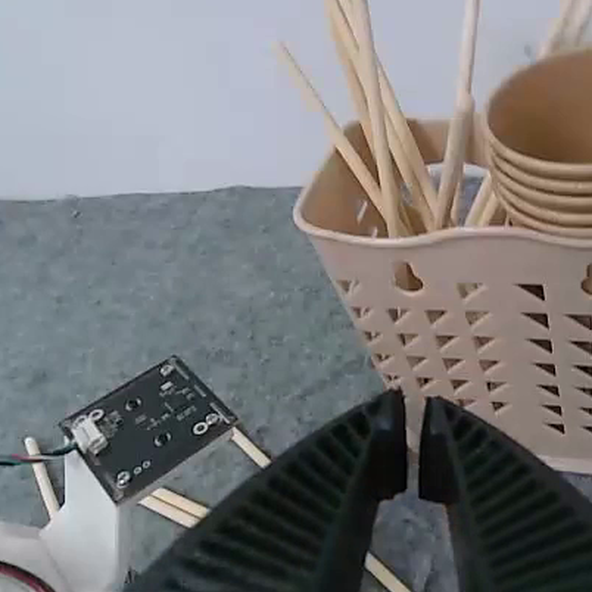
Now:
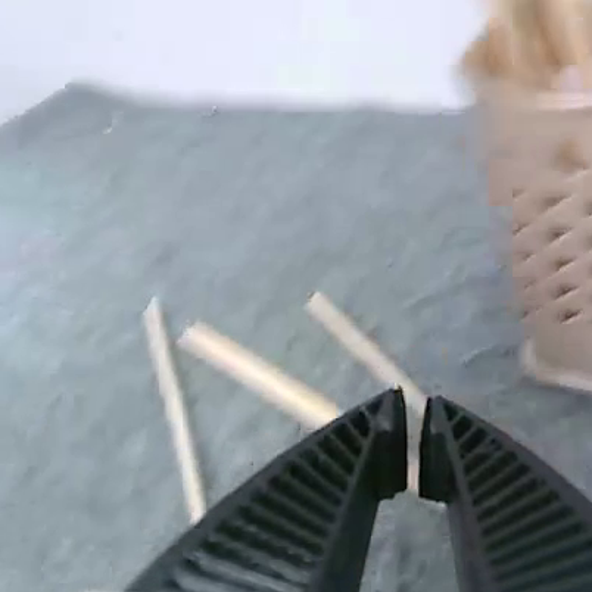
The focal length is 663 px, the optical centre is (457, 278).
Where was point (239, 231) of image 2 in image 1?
[112, 342]
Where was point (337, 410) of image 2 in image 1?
hidden
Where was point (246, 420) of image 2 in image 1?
[141, 542]
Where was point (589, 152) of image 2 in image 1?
[420, 276]
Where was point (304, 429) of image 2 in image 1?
hidden
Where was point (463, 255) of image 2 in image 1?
[339, 340]
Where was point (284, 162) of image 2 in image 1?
[152, 261]
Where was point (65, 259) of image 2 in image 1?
out of view
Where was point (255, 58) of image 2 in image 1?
[109, 156]
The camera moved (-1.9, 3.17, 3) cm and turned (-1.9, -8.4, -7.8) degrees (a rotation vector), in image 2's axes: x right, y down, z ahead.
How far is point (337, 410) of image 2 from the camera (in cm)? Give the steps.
Same point in image 1: hidden, so can't triangulate
Estimated depth ≈ 32.6 cm
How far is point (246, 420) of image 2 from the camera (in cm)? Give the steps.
Same point in image 1: (141, 542)
Lens distortion: small
Corrected for the turn = (141, 542) rotated by (1.9, 8.4, 7.8) degrees = (227, 467)
Shift in y = 467 - 420 = 47 px
Pixels from centre = 467 - 278 = 189 px
Depth = (focal length · move down - pixels from centre · move ahead) / shift = (663 · 3.17 - 189 · 3) / 47 = (2101.71 - 567) / 47 = 1534.71 / 47 = 32.7 cm
